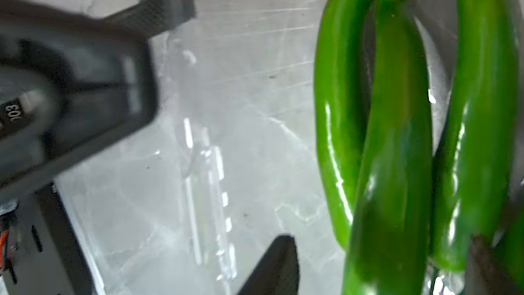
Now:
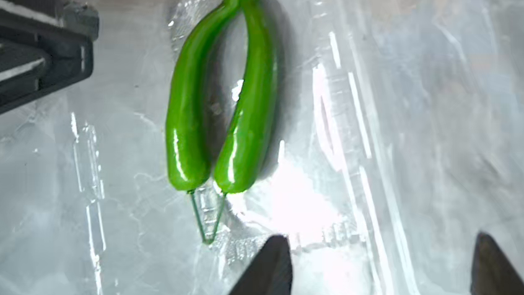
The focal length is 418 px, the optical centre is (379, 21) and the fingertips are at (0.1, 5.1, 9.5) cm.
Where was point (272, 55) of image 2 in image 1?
[509, 19]
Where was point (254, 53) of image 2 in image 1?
[473, 17]
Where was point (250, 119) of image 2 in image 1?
[479, 143]
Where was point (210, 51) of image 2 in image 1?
[367, 21]
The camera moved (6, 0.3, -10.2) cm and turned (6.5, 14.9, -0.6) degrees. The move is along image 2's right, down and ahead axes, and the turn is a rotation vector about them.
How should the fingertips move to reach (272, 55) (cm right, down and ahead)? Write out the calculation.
Same point in image 1: (509, 19)
Lens distortion: small
Corrected for the turn = (509, 19) rotated by (-6.5, -14.9, 0.6) degrees = (396, 67)
Shift in x = 396 - 272 = 124 px
Pixels from centre = 396 - 379 = 17 px
Depth = (focal length * move right - pixels from centre * move ahead) / shift = (418 * 6 - 17 * (-10.2)) / 124 = (2508 - (-173.4)) / 124 = 2681.4 / 124 = 21.6 cm
Right of the camera: about -5.5 cm
Down from the camera: about 1.6 cm
Offset = (right, down, depth) - fingertips = (-5.5, 1.6, 21.6) - (0.1, 5.1, 9.5) = (-5.6, -3.5, 12.1) cm
Between the fingers? no
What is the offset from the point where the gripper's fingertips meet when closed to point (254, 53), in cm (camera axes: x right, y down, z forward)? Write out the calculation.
Same point in image 1: (473, 17)
Lens distortion: small
Corrected for the turn = (473, 17) rotated by (-6.5, -14.9, 0.6) degrees = (363, 65)
Shift in x = 363 - 254 = 109 px
Pixels from centre = 363 - 379 = -16 px
Depth = (focal length * move right - pixels from centre * move ahead) / shift = (418 * 6 - (-16) * (-10.2)) / 109 = (2508 - 163.2) / 109 = 2344.8 / 109 = 21.5 cm
Right of the camera: about -6.5 cm
Down from the camera: about 1.5 cm
Offset = (right, down, depth) - fingertips = (-6.5, 1.5, 21.5) - (0.1, 5.1, 9.5) = (-6.6, -3.6, 12.0) cm
Between the fingers? no
